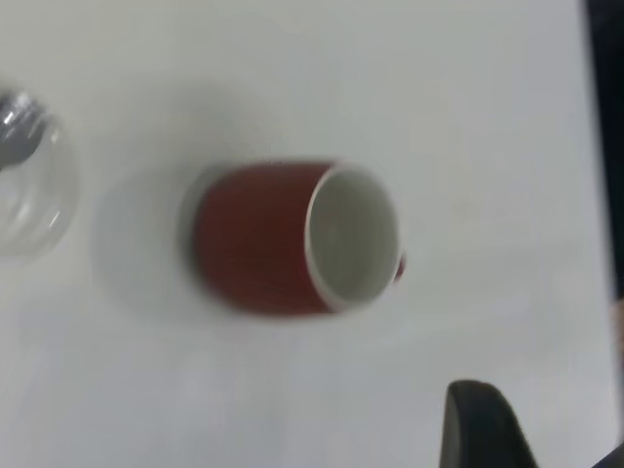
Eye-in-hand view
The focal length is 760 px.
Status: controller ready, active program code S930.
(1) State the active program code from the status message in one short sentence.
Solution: The active program code is S930.
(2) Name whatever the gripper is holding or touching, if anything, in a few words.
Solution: Nothing
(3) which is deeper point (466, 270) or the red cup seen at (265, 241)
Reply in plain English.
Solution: Point (466, 270) is farther.
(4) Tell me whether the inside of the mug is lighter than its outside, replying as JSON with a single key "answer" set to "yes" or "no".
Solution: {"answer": "yes"}
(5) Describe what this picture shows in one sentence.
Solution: A blurry view of a dark red mug with a white inside on a pale surface, with part of a clear, shiny object at the left edge and dark gripper fingers at the bottom right.
